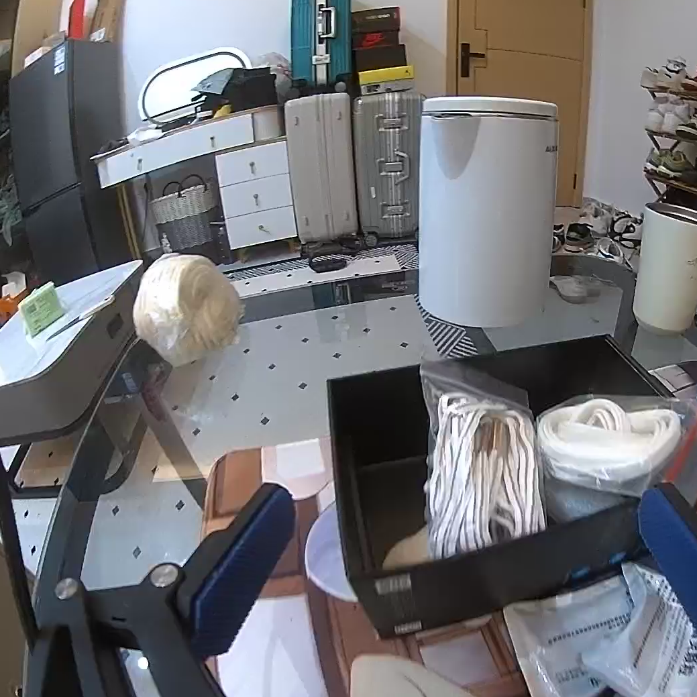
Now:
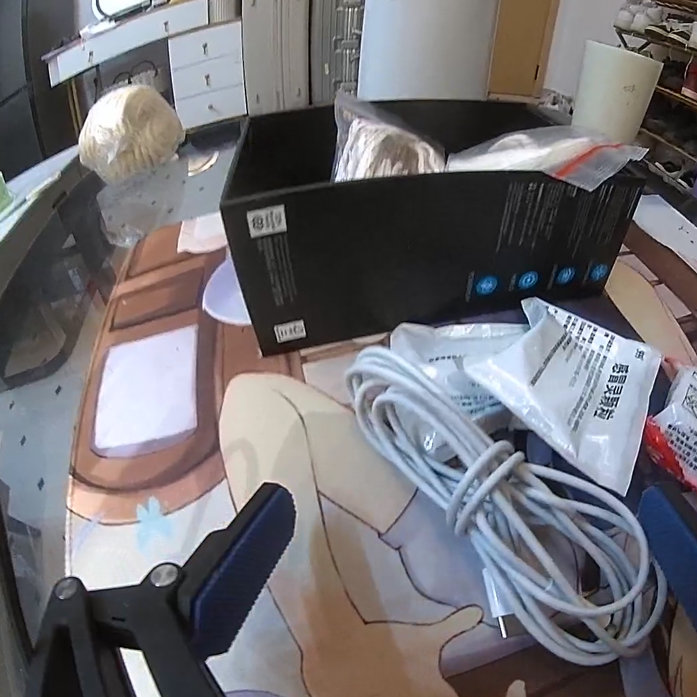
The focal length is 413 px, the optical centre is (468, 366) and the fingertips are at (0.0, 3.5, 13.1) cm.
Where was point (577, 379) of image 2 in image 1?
[668, 645]
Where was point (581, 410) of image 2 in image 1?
[669, 673]
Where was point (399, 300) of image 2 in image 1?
[507, 595]
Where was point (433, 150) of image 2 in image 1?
[522, 416]
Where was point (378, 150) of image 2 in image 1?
[474, 446]
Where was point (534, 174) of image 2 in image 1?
[636, 496]
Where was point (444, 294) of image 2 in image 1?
[547, 585]
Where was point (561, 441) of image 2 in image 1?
out of view
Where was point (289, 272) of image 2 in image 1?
[412, 600]
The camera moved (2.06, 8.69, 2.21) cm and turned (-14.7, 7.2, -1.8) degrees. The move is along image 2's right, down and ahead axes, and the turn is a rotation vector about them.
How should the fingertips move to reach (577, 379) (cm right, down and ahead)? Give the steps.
In image 1: (668, 645)
Lens distortion: too large to triangulate
Depth by eye ≈ 14.5 cm
Right of the camera = (x − centre x) × depth ÷ focal length = (577 − 468) × 14.5 ÷ 413 = 3.8 cm
Down from the camera = (y − centre y) × depth ÷ focal length = (379 − 366) × 14.5 ÷ 413 = 0.5 cm
From the fingertips = (right, down, depth) − fingertips = (3.8, 0.5, 14.5) − (0.0, 3.5, 13.1) = (3.8, -3.0, 1.4) cm
Is that point where the fingertips would close? no
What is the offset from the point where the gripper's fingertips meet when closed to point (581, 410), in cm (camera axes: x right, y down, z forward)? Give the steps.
In image 1: (669, 673)
Lens distortion: too large to triangulate
Depth by eye ≈ 13.6 cm
Right of the camera = (x − centre x) × depth ÷ focal length = (581 − 468) × 13.6 ÷ 413 = 3.7 cm
Down from the camera = (y − centre y) × depth ÷ focal length = (410 − 366) × 13.6 ÷ 413 = 1.4 cm
From the fingertips = (right, down, depth) − fingertips = (3.7, 1.4, 13.6) − (0.0, 3.5, 13.1) = (3.7, -2.1, 0.5) cm
Is that point where the fingertips would close? maybe
